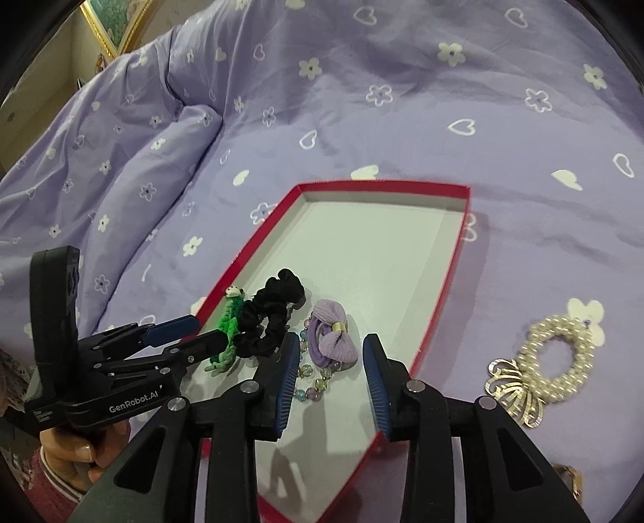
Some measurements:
Along the camera's viewing axis, the spot at pixel column 530, row 187 is 16.5cm out.
The spot at pixel column 356, row 415 is at a depth of 14.2cm.
Of the two, the spot at pixel column 206, row 239 and the spot at pixel column 322, row 424, the one nearest the camera is the spot at pixel column 322, row 424.
The distance from the camera to the spot at pixel column 437, row 329 is 15.4cm.
